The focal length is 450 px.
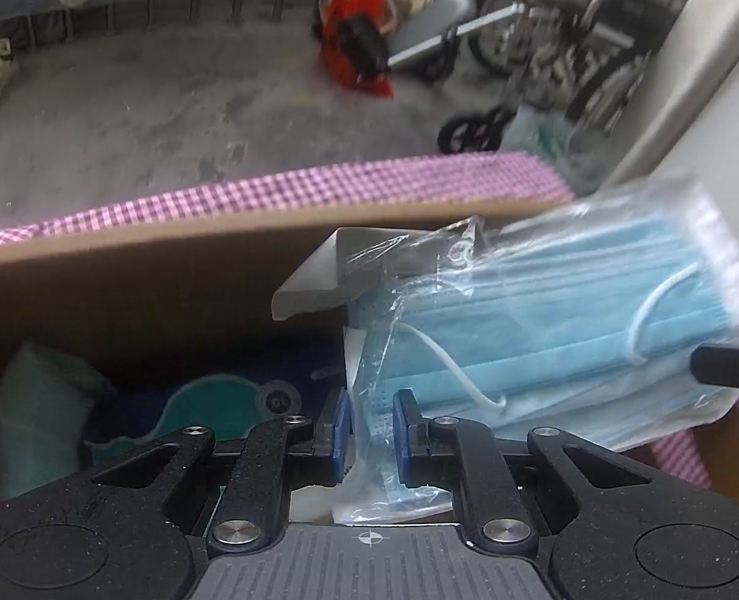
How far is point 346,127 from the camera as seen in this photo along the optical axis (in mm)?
1083

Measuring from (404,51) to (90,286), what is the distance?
2.893 feet

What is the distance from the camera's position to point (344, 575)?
0.178ft

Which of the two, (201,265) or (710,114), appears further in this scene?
(710,114)

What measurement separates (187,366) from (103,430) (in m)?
0.048

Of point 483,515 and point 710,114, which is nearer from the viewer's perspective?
point 483,515

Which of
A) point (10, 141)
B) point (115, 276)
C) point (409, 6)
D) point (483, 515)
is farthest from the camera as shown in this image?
point (409, 6)

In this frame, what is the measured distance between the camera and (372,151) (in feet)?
3.485

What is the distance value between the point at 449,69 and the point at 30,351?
1.362m

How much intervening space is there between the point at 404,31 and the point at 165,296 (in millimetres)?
940

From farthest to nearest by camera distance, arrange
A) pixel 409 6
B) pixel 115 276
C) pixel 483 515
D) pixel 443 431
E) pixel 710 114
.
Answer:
pixel 409 6 > pixel 710 114 > pixel 115 276 > pixel 443 431 > pixel 483 515

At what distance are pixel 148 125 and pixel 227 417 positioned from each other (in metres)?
0.982

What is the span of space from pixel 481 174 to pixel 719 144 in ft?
2.051

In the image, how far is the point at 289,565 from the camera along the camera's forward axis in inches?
2.19

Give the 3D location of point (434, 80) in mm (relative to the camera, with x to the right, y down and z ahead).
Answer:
(196, -665, 1266)

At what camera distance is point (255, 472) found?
0.078 m

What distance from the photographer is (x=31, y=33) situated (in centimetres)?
89.9

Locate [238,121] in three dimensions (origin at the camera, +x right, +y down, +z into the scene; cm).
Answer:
(-31.1, -42.1, 99.2)

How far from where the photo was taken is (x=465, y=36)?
0.780 meters

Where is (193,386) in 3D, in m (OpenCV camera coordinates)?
(-0.070, 0.034, 0.170)

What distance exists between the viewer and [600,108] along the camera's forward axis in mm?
959

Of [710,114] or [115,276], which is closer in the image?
[115,276]

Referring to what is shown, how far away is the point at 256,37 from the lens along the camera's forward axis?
120.5cm
